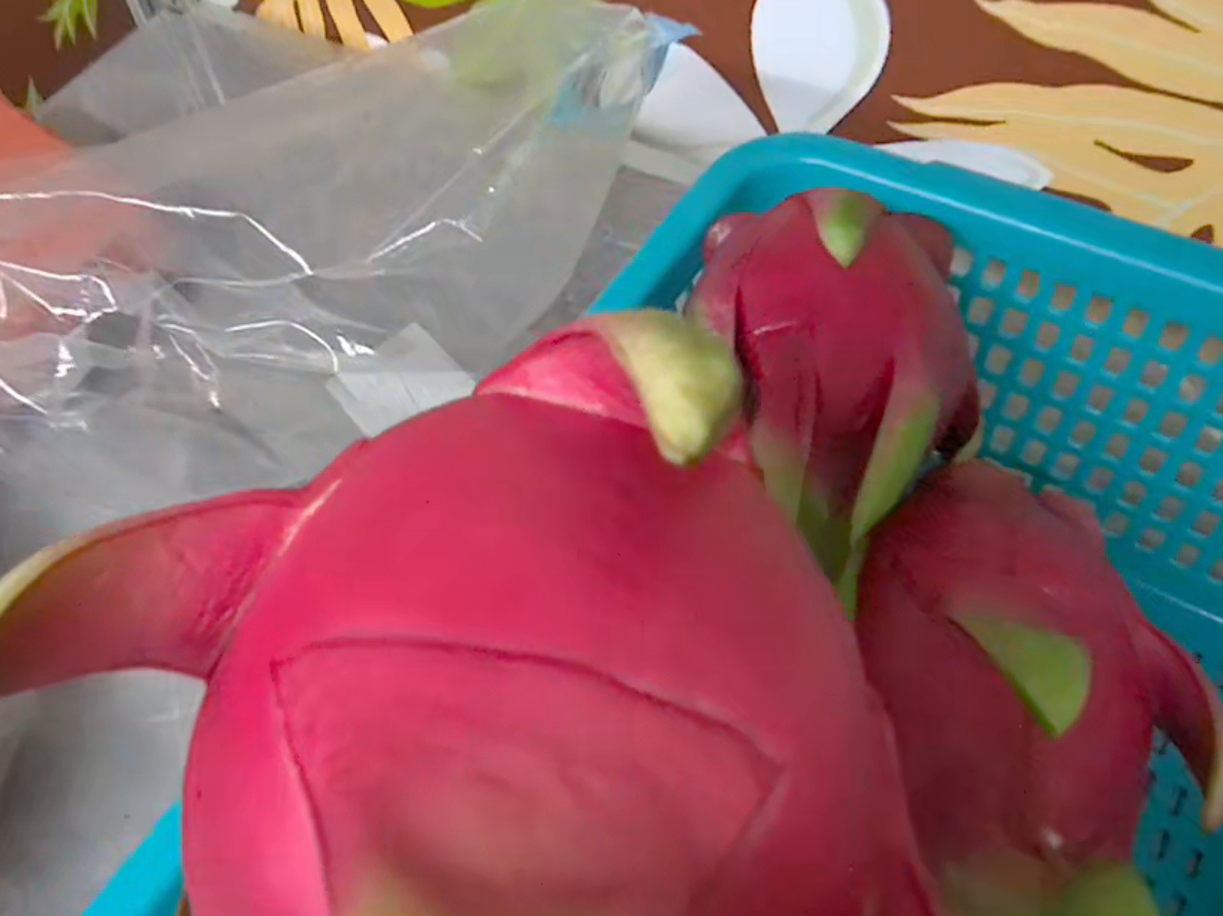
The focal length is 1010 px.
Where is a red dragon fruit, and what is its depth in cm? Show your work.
Position in the image: (823, 289)
Opposite edges: (789, 199), (908, 484)
Size in the image = √((908 − 789)² + (484 − 199)²) = 309 px
Physical size ≈ 8.7 cm
Depth = focal length × physical size ÷ size in the image = 1010 × 8.7 ÷ 309 = 28.4 cm
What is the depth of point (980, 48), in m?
0.413
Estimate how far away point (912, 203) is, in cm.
32.4
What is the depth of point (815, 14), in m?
0.448
